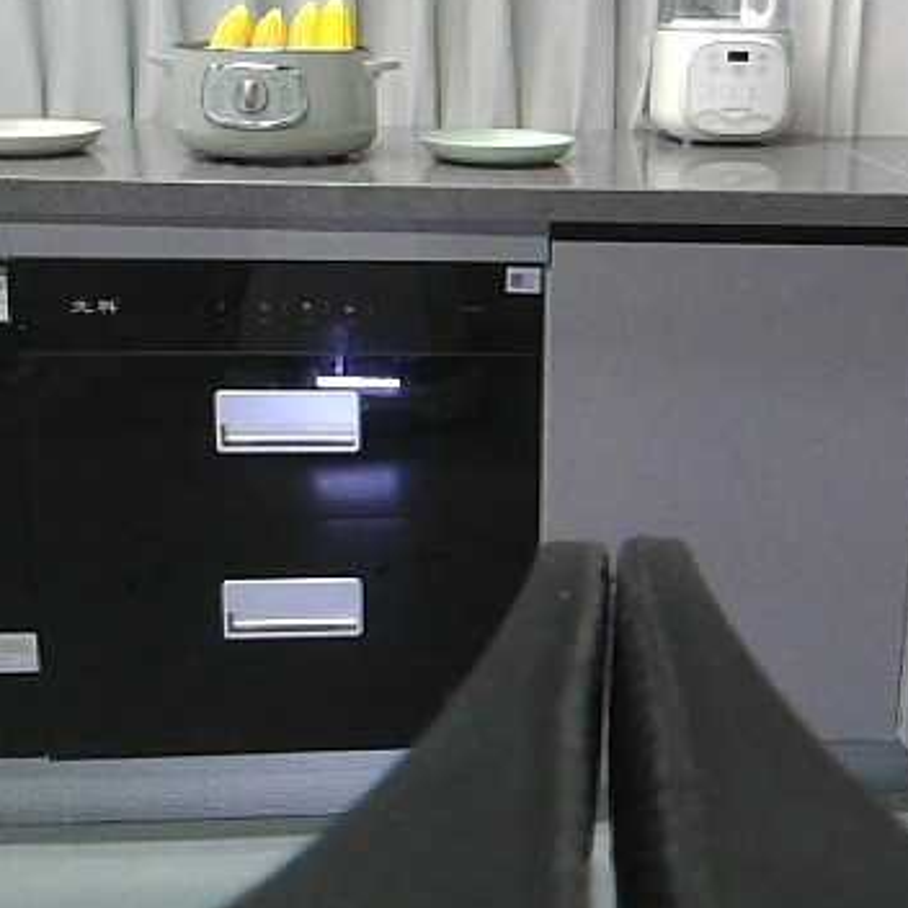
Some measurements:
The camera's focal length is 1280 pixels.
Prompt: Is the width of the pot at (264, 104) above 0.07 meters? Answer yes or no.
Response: Yes.

